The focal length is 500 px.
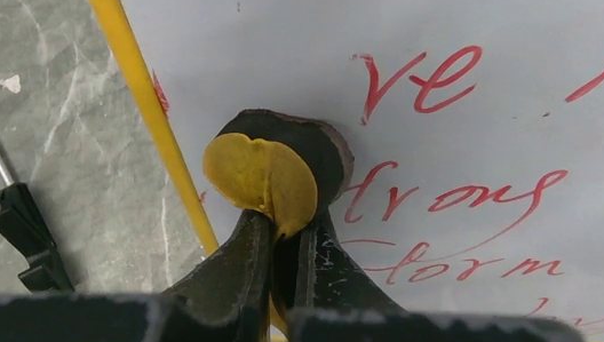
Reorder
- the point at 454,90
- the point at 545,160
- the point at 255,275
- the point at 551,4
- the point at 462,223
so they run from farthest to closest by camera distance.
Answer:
the point at 462,223
the point at 545,160
the point at 454,90
the point at 551,4
the point at 255,275

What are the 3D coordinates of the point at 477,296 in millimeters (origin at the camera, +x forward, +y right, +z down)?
(214, 76, 55)

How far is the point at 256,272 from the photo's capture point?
0.297ft

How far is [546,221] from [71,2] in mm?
294

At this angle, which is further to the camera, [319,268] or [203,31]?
[203,31]

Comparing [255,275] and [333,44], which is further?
[333,44]

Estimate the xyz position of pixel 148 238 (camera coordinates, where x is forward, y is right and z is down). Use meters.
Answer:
(0.301, -0.092, 0.040)

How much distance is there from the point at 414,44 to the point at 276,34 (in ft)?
0.112

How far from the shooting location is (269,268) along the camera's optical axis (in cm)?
9.3

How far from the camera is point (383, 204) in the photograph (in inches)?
6.63

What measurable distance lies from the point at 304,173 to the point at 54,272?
21.1 cm

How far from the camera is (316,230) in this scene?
0.374ft

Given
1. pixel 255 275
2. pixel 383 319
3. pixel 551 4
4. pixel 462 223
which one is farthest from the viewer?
pixel 462 223

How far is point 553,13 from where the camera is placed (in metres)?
0.112

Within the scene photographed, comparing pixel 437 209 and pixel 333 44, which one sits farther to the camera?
pixel 437 209

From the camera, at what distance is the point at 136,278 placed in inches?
11.75

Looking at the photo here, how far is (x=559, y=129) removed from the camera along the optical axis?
5.55 inches

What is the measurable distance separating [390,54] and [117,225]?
9.04 inches

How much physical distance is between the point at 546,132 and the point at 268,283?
0.100m

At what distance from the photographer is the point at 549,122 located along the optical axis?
0.139 meters

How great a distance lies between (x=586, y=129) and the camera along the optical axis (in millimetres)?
141

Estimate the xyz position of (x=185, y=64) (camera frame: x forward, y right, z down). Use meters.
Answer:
(0.126, -0.030, -0.027)

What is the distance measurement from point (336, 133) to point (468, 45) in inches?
1.64
